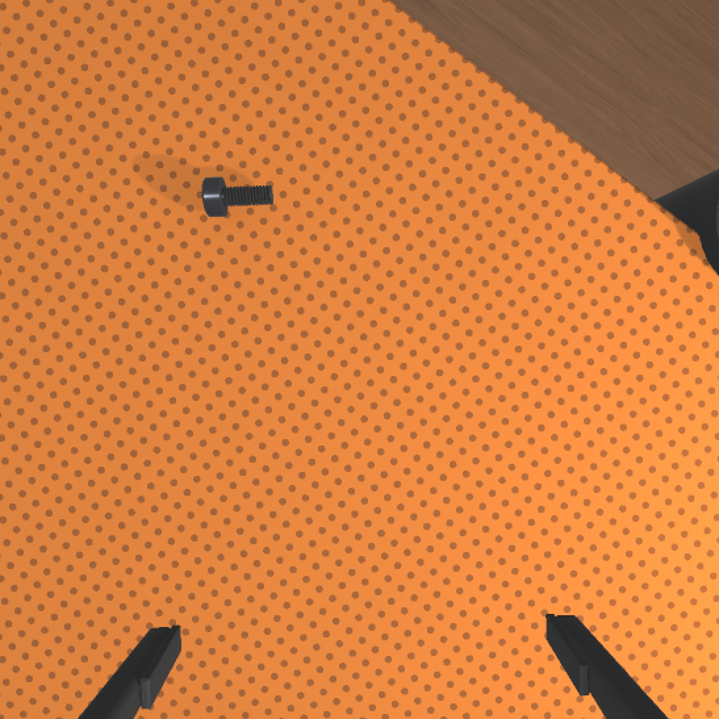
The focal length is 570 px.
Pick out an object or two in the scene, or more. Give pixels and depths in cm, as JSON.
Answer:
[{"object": "bolt", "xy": [231, 197], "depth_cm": 33.2}]

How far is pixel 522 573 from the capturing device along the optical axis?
35.5 cm

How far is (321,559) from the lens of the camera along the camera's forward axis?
1.160ft

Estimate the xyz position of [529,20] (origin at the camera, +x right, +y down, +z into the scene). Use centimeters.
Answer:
(31.2, -62.5, 104.5)

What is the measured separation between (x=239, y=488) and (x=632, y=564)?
9.83 inches

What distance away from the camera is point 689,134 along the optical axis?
3.453 feet

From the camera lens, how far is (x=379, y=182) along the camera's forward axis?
34.8 centimetres

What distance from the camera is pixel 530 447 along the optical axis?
353mm

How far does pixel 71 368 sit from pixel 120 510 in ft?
0.30

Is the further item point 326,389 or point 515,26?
point 515,26

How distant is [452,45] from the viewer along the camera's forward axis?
41.14 inches

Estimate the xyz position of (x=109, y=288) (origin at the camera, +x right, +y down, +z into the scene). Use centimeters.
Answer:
(-15.3, -4.4, 34.8)

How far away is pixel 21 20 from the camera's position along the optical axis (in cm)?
34.4

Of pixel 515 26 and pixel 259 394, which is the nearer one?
pixel 259 394

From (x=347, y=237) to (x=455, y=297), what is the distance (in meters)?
0.08

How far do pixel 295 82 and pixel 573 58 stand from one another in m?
0.91

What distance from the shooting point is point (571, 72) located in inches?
41.26

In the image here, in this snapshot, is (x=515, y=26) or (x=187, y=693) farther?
(x=515, y=26)
